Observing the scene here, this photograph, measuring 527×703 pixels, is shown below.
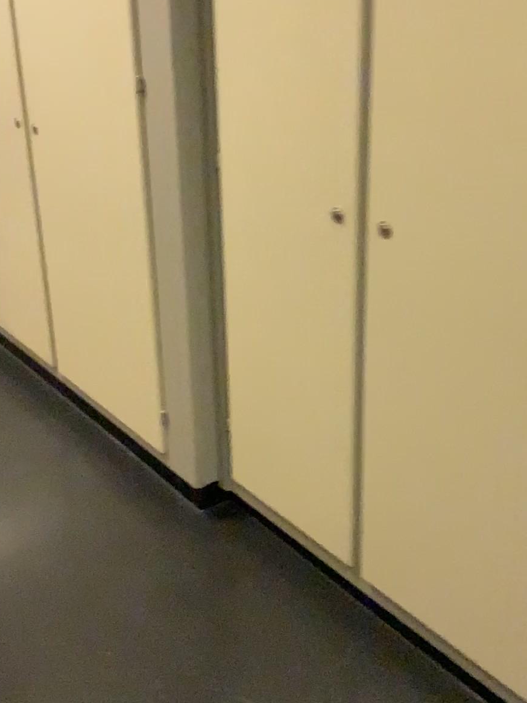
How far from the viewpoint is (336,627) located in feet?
7.14

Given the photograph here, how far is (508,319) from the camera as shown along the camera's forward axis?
161 cm

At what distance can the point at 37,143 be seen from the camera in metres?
2.85

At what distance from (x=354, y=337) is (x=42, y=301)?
59.1 inches

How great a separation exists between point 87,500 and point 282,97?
51.2 inches

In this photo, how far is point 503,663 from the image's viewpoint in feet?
5.95

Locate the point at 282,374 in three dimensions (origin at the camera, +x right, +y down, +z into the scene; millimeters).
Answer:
(42, 52, 2209)

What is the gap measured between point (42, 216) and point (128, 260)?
1.91 ft

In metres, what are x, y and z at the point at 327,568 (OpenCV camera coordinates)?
(0.15, 0.52, 2.33)

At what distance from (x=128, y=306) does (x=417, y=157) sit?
1.14 metres

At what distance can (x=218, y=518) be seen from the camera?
2.59 metres

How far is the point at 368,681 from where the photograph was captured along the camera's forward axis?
2.02m

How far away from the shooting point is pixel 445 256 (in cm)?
169

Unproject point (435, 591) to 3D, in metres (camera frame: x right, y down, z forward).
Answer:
(0.34, 0.48, 1.94)

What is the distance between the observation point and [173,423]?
2.55m

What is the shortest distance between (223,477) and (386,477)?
659 mm

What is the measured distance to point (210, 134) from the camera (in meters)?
2.16
